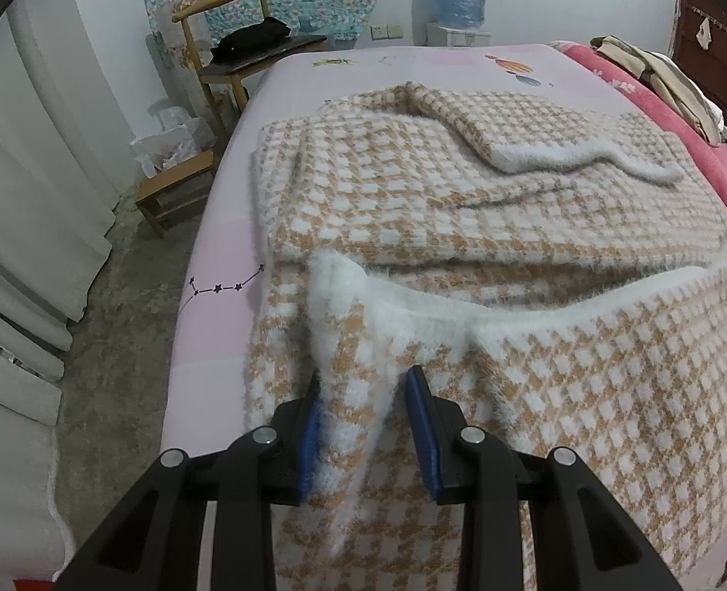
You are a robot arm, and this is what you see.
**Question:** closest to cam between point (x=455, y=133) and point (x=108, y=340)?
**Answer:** point (x=455, y=133)

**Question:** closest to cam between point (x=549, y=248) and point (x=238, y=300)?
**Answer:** point (x=549, y=248)

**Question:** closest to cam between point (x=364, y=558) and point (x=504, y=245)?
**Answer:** point (x=364, y=558)

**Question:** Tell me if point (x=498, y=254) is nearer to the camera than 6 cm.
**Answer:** no

